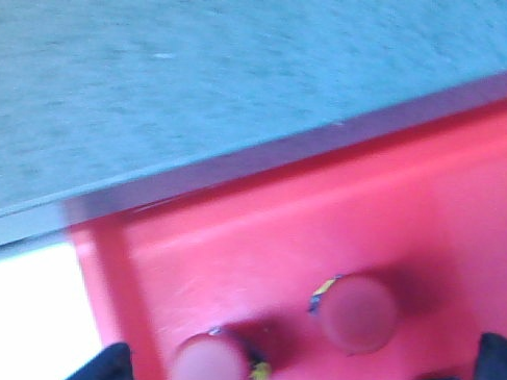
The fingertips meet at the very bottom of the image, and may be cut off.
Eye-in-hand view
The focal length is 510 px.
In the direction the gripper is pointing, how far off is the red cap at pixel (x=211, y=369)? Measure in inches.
Something like 4.0 inches.
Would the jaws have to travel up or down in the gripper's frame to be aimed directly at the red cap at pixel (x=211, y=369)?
It's down.
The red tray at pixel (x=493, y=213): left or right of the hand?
Right, no doubt.
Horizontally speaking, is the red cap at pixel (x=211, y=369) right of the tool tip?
No.
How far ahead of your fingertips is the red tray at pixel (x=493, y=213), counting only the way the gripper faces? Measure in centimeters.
The red tray at pixel (x=493, y=213): 21.4 centimeters.
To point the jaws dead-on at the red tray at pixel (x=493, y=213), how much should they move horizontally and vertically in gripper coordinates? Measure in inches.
Move 4.6 inches right and 1.2 inches down.
